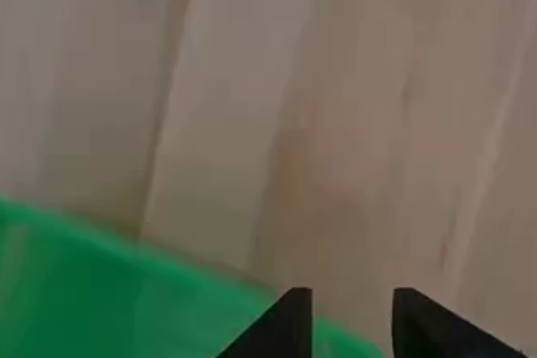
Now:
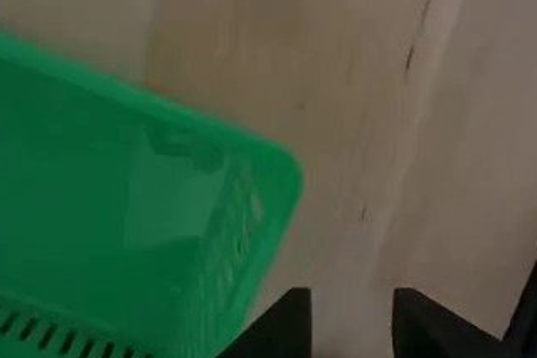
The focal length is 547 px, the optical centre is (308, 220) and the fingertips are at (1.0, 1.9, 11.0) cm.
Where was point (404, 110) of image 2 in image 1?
[441, 290]
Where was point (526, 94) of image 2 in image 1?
[529, 279]
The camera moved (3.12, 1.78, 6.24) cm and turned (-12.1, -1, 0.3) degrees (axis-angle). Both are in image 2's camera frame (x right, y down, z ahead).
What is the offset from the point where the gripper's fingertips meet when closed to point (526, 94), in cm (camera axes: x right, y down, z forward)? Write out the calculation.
In image 1: (529, 279)
Lens distortion: small
Corrected for the turn = (529, 279) rotated by (12.1, 1, -0.3) degrees = (540, 162)
Parallax in y = 162 − 94 = 68 px
Pixels from centre = 162 − 220 = -58 px
Depth = (focal length × move down − pixels from centre × move ahead) ÷ parallax = (547 × 1.78 − (-58) × 6.24) ÷ 68 = (973.66 − (-361.92)) ÷ 68 = 1335.58 ÷ 68 = 19.6 cm
Right of the camera = (x − centre x) × depth ÷ focal length = (526 − 308) × 19.6 ÷ 547 = 7.8 cm
Down from the camera = (y − centre y) × depth ÷ focal length = (94 − 220) × 19.6 ÷ 547 = -4.5 cm
From the fingertips = (right, down, depth) − fingertips = (7.8, -4.5, 19.6) − (1.0, 1.9, 11.0) = (6.8, -6.4, 8.6) cm
Would the fingertips close on that exact spot? no
